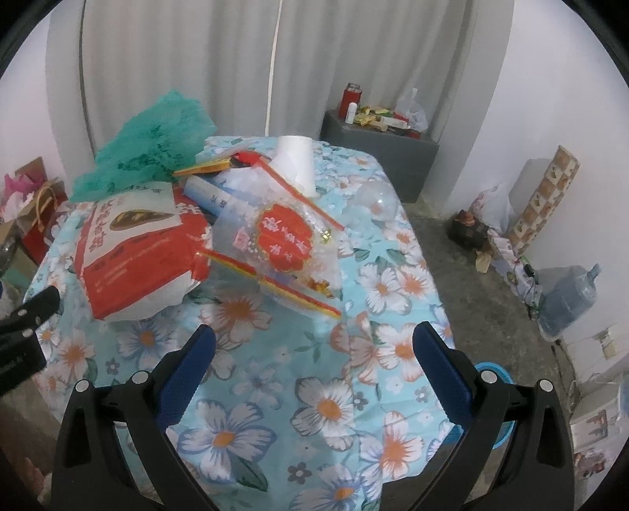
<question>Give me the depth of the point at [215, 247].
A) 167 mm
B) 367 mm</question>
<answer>A) 167 mm</answer>
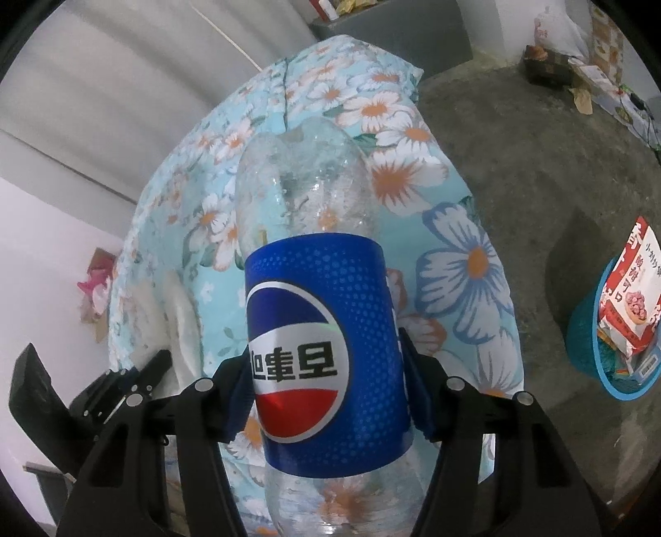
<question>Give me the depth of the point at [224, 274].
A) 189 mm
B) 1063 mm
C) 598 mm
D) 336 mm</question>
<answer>A) 189 mm</answer>
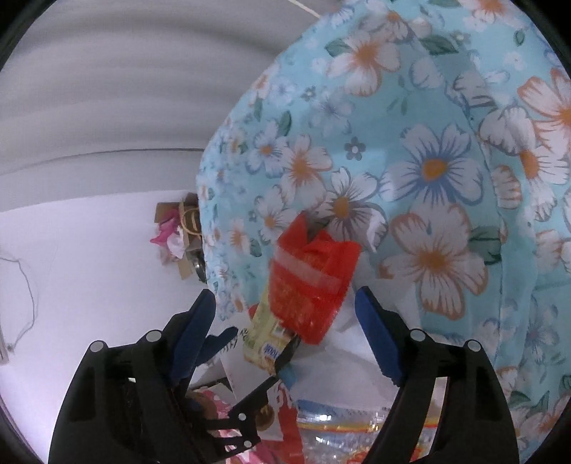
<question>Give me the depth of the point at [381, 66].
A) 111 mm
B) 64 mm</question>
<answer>A) 111 mm</answer>
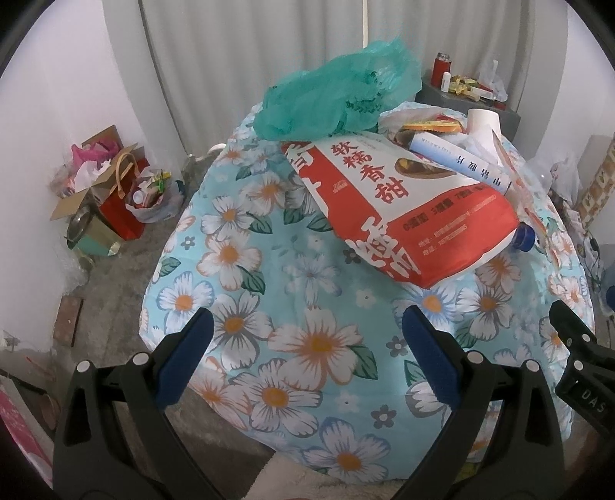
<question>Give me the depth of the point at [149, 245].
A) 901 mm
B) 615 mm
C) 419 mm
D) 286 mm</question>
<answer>A) 901 mm</answer>
